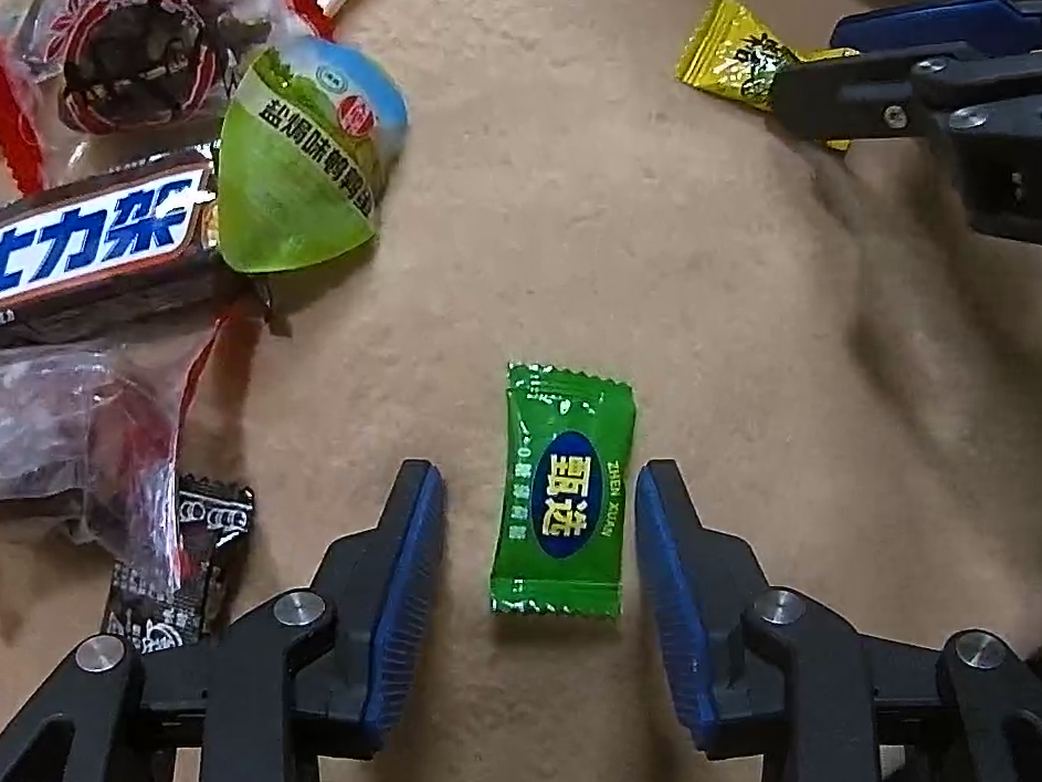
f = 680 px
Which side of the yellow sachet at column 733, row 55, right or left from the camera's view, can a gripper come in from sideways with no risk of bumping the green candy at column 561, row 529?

right

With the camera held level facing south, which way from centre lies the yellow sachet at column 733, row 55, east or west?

west

